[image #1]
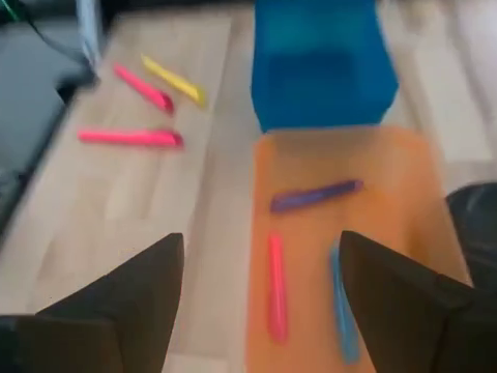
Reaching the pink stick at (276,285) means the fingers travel 1.0 in right, 4.3 in down and 5.0 in forward.
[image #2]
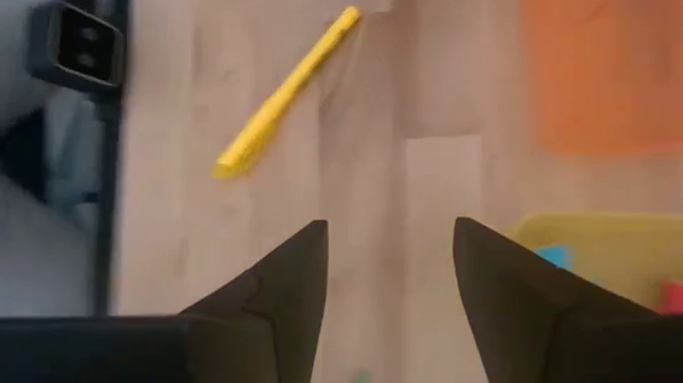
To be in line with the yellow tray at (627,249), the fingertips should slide 4.8 in right.
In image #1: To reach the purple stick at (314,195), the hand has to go right.
